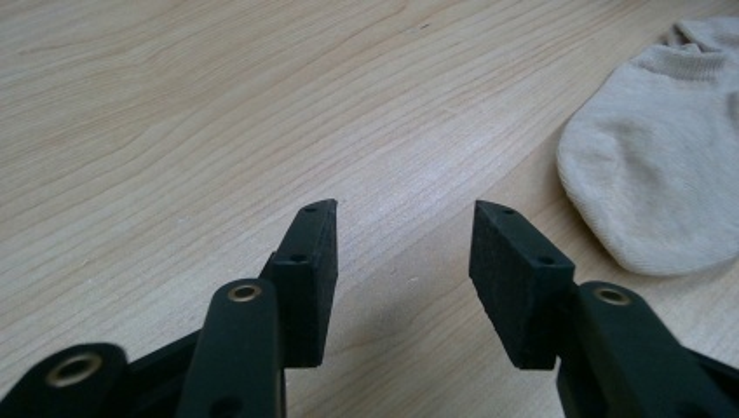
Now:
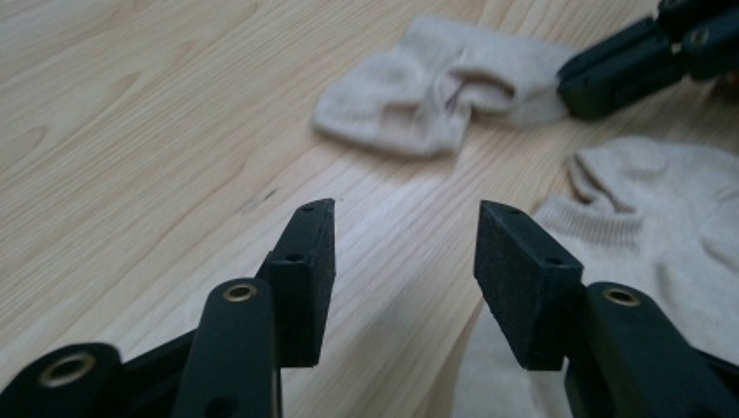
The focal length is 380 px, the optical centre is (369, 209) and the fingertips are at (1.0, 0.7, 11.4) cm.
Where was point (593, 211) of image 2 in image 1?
[684, 52]
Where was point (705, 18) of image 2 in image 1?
out of view
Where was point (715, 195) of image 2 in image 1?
out of view
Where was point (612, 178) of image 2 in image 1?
[705, 37]
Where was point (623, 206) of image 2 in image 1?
[710, 49]
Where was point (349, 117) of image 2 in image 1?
out of view
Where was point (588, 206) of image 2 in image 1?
[681, 49]
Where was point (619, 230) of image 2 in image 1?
[704, 66]
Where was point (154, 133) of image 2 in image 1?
out of view
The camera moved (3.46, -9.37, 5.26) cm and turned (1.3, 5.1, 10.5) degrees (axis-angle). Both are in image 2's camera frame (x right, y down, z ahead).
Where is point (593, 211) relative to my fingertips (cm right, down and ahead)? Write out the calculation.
Same point in image 1: (684, 52)
Lens distortion: small
Without the rotation = (684, 52) rotated by (-1.3, -5.1, -10.5) degrees = (598, 24)
Parallax in y = 24 - 211 = -187 px
Pixels from centre = 24 - 209 = -185 px
Depth = (focal length * move down - pixels from centre * move ahead) / parallax = (380 * (-9.37) - (-185) * 5.26) / (-187) = (-3560.6 - (-973.1)) / (-187) = -2587.5 / (-187) = 13.8 cm
Right of the camera = (x - centre x) * depth / focal length = (593 - 369) * 13.8 / 380 = 8.1 cm
Down from the camera = (y - centre y) * depth / focal length = (211 - 209) * 13.8 / 380 = 0.1 cm
Offset = (right, down, depth) - fingertips = (8.1, 0.1, 13.8) - (1.0, 0.7, 11.4) = (7.1, -0.6, 2.4) cm
Would the fingertips close on that exact spot? no
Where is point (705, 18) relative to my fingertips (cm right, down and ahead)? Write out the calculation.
Same point in image 1: out of view, so can't triangulate
Depth by eye ≈ 14.5 cm
Right of the camera = (x - centre x) * depth / focal length = (705 - 369) * 14.5 / 380 = 12.8 cm
Down from the camera = (y - centre y) * depth / focal length = (18 - 209) * 14.5 / 380 = -7.3 cm
Offset = (right, down, depth) - fingertips = (12.8, -7.3, 14.5) - (1.0, 0.7, 11.4) = (11.8, -8.0, 3.1) cm
Would the fingertips close on that exact spot? no
